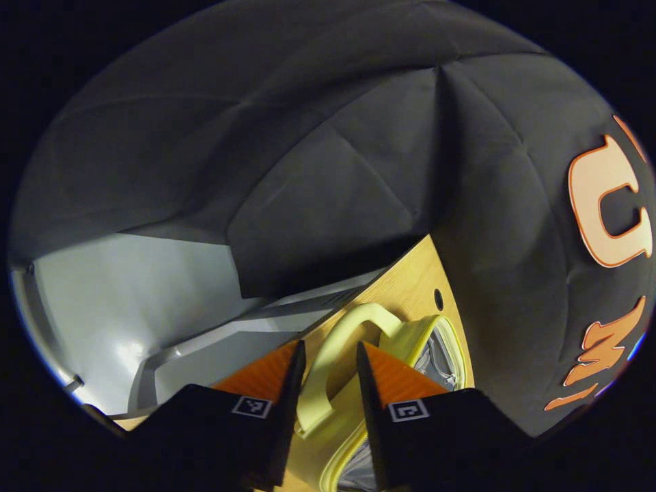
point <517, 224> camera depth: 38.8 centimeters
camera-to-point <388, 372> distance: 9.6 centimeters
depth of point <215, 279>: 90.7 centimeters
point <311, 175> depth: 62.2 centimeters
camera range to point <418, 311>: 36.3 centimeters
